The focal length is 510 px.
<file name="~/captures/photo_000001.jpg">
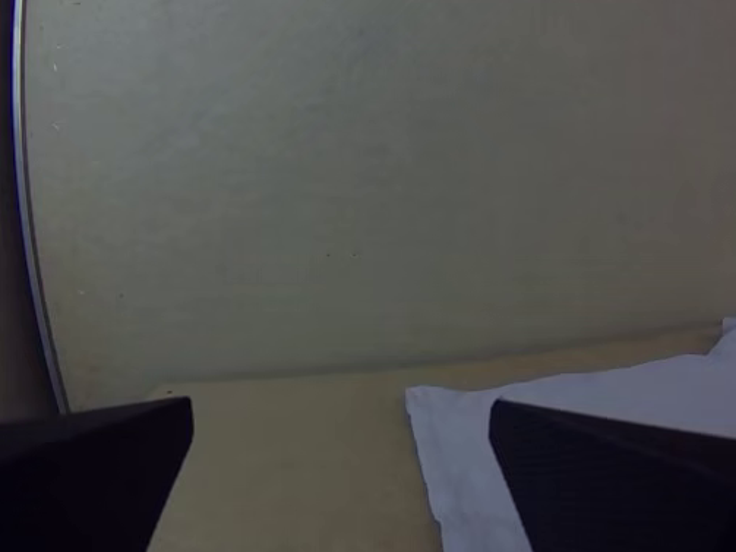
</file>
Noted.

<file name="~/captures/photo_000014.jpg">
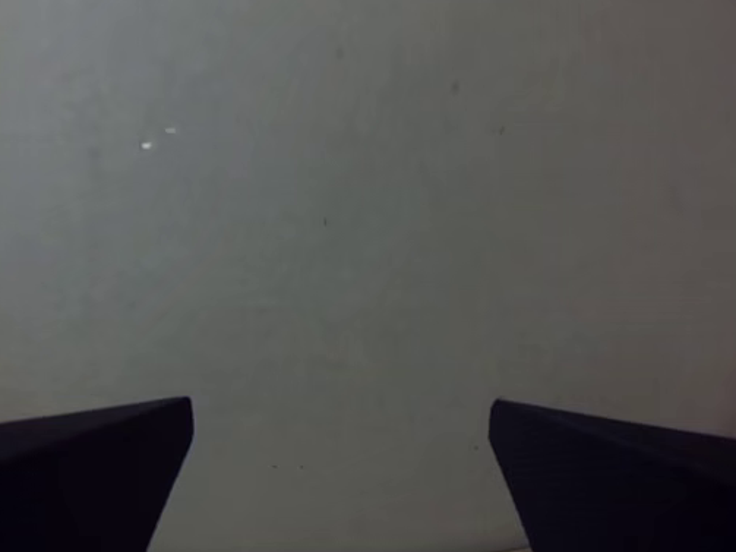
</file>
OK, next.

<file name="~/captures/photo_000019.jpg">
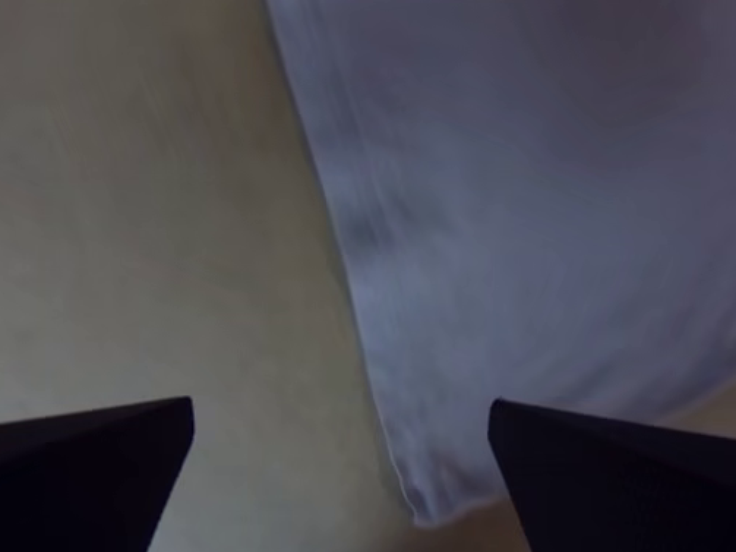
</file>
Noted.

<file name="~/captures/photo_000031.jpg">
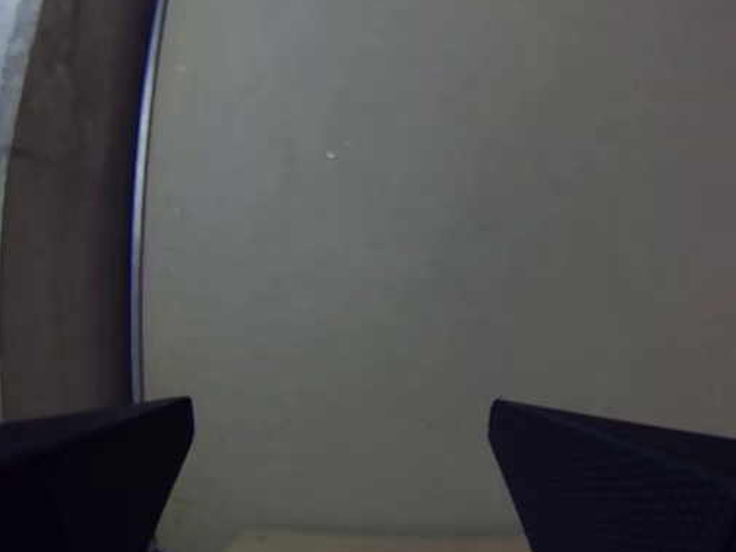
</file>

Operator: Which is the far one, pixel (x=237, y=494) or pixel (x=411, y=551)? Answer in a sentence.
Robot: It would be pixel (x=237, y=494).
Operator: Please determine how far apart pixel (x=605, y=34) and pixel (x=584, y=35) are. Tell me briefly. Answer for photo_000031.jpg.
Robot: Roughly 32 millimeters.
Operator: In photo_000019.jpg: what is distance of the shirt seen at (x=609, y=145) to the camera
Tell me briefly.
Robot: Maybe 200 millimeters.
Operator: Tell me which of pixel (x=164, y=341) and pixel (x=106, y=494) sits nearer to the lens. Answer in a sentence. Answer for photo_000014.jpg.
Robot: I'd say pixel (x=106, y=494).
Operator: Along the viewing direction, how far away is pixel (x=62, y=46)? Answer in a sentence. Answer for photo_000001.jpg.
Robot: I'd say 515 millimeters.
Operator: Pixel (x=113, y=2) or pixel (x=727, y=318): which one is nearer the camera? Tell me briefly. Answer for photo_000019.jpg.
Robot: Going with pixel (x=113, y=2).
